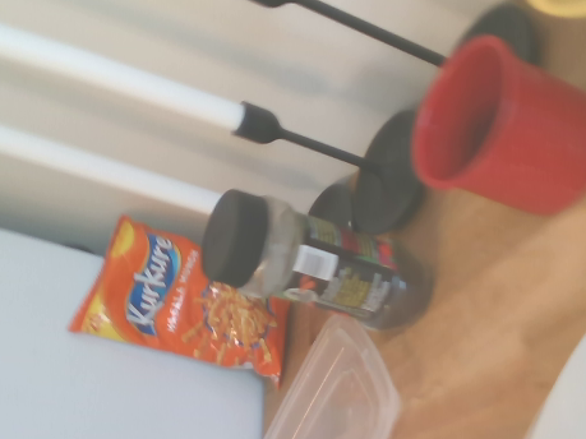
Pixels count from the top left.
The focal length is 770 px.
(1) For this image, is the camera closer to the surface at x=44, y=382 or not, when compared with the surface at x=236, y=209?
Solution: no
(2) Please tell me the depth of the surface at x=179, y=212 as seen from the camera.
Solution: roughly 75.4cm
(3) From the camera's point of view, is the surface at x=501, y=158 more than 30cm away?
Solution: yes
